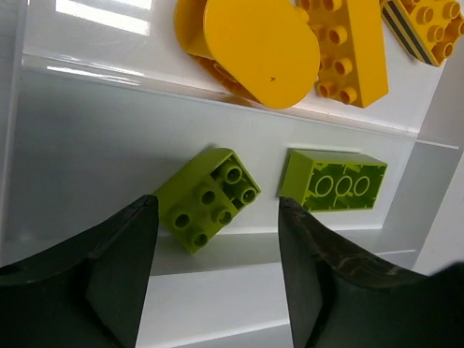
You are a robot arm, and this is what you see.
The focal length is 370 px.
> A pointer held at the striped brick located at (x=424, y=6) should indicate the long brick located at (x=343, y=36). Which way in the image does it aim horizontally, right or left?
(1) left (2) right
1
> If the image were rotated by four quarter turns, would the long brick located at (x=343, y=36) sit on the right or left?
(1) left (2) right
2
